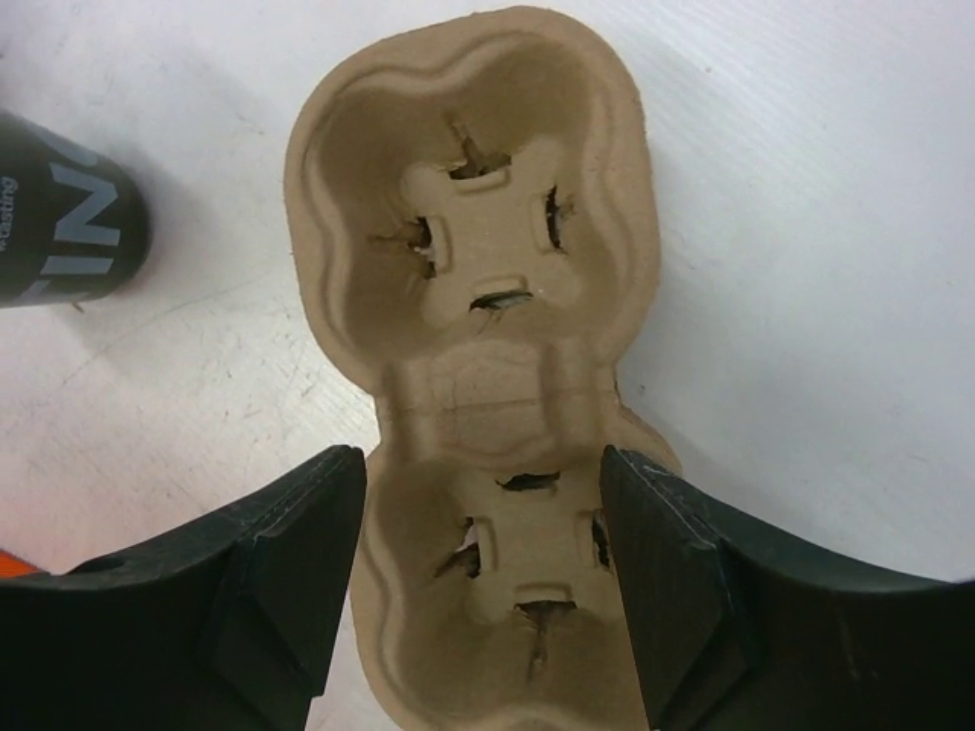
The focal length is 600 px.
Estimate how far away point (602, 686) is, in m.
0.177
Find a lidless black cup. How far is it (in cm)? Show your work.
Location: (72, 209)
Opposite edges: (74, 143), (74, 300)
Size in the image = 300 − 143 = 157 px
Physical size ≈ 6.2 cm
Depth = focal length × physical size / size in the image = 600 × 6.2 / 157 = 23.7 cm
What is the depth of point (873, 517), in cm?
20.8
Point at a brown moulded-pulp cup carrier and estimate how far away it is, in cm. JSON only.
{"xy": [473, 217], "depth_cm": 20.9}
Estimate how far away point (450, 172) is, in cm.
21.2
